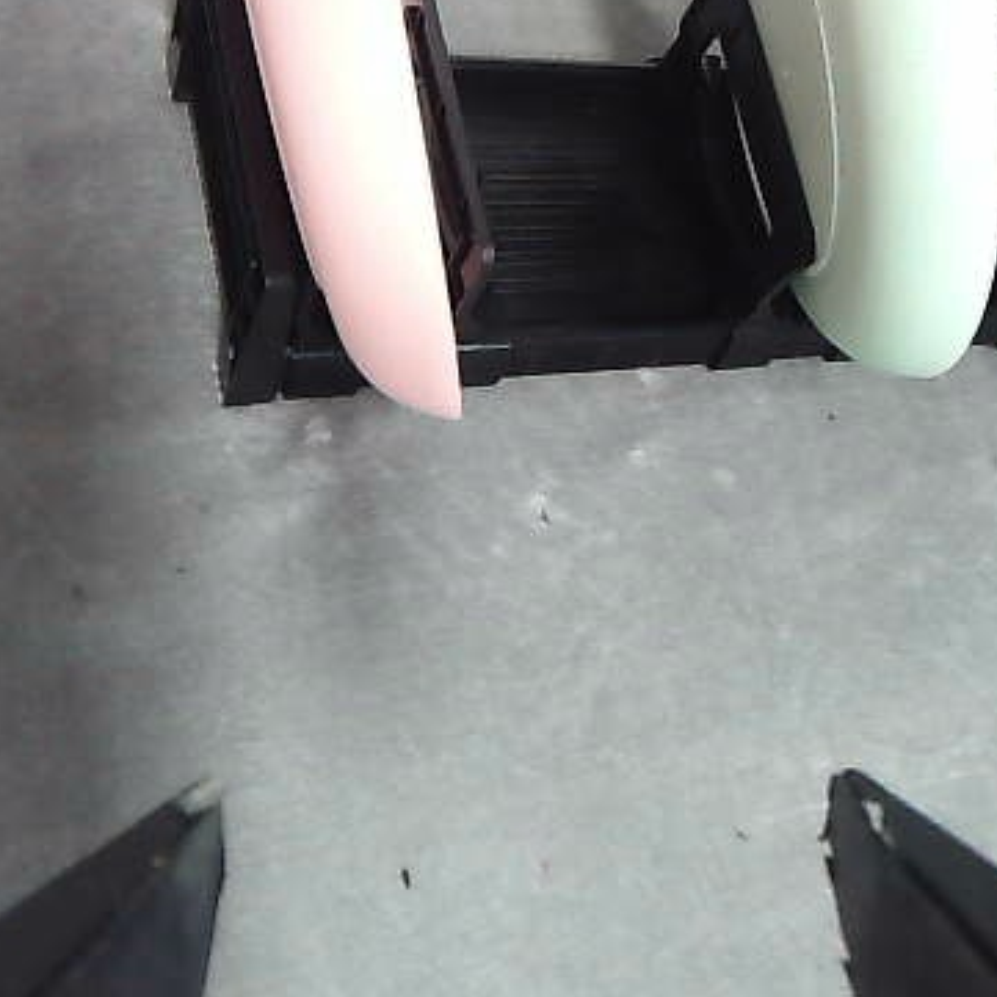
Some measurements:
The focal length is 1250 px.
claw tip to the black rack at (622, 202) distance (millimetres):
361
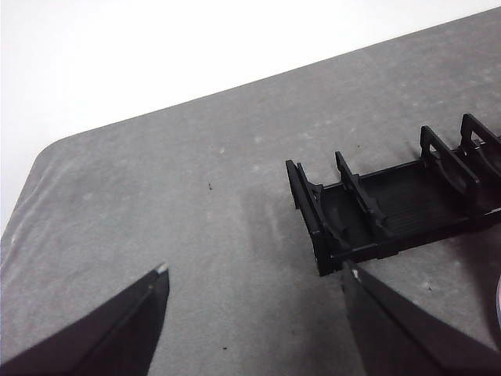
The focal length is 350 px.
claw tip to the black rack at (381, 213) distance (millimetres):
340
